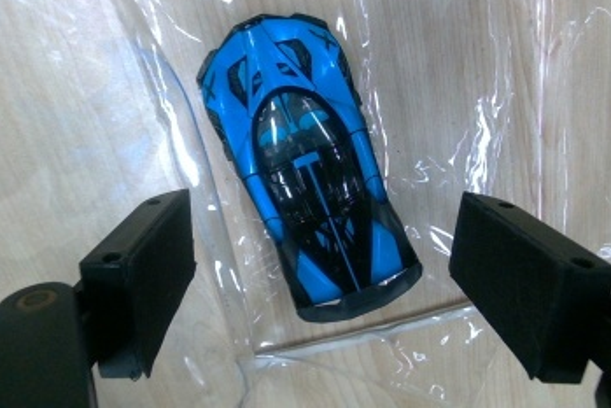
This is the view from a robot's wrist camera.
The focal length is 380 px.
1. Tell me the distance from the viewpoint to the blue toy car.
16.9 cm.
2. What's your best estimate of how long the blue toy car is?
15.0 cm.
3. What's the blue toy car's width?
6.2 cm.
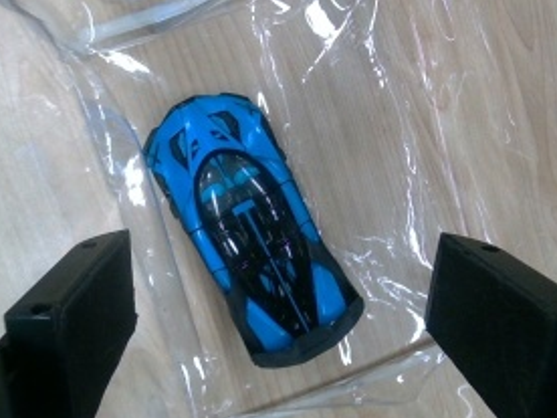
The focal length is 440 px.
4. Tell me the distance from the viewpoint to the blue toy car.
22.8 cm.
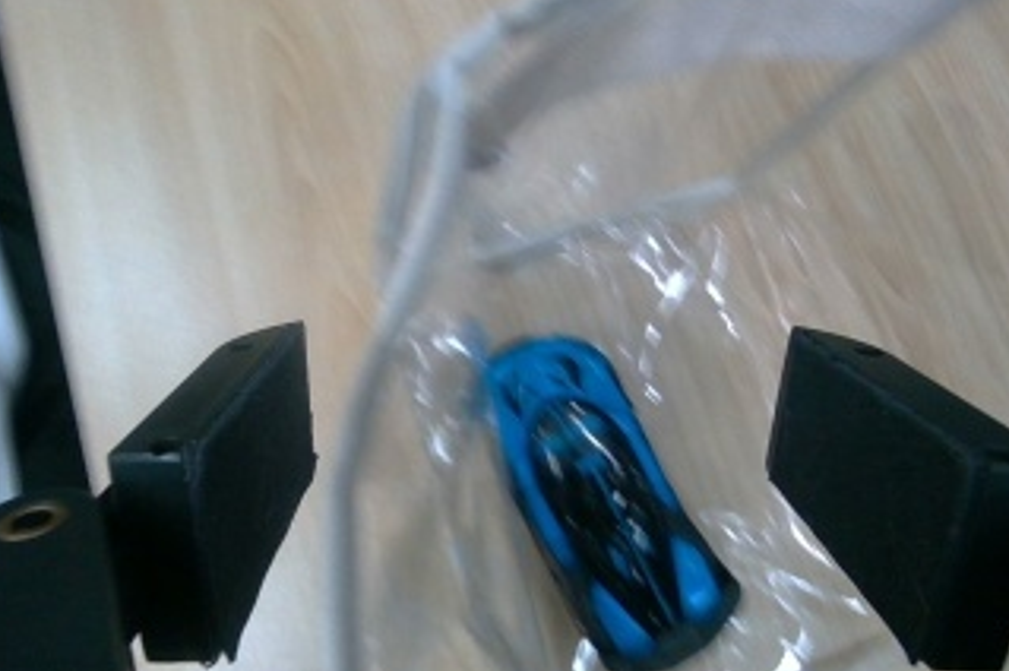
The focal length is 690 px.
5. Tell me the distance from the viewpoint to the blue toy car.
28.6 cm.
